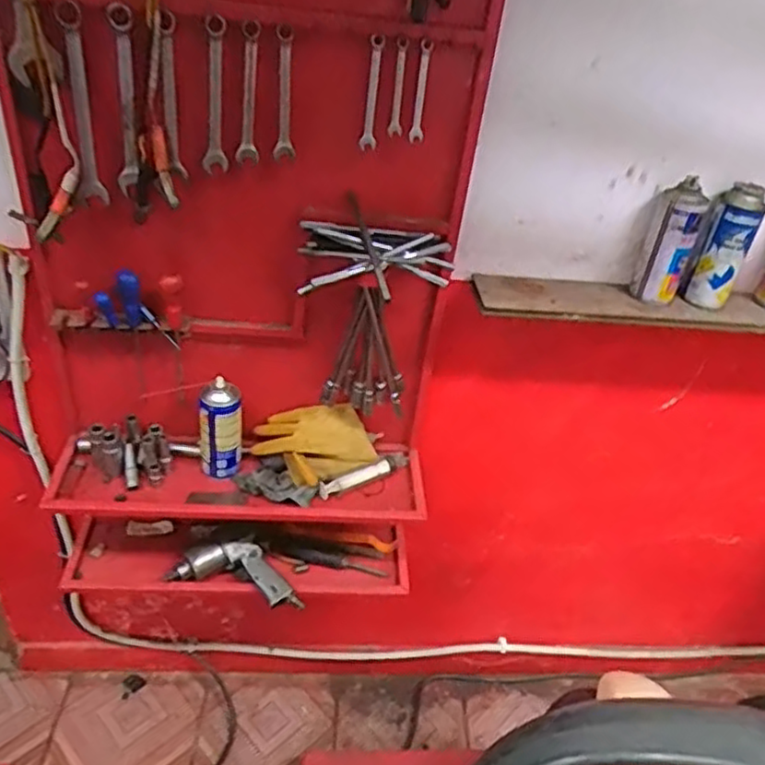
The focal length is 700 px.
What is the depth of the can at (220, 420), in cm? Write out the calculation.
Edge pixels: (220, 375), (220, 479)
Real size ≈ 16.3 cm
Size in pixels = 479 - 375 = 104 px
Distance = focal length · real size / size in pixels = 700 · 16.3 / 104 = 109.7 cm
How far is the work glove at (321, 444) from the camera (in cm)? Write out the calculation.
Edge pixels: (249, 452), (377, 453)
Real size ≈ 20.8 cm
Size in pixels = √((377 - 249)² + (453 - 452)²) = 128 px
Distance = focal length · real size / size in pixels = 700 · 20.8 / 128 = 113.8 cm
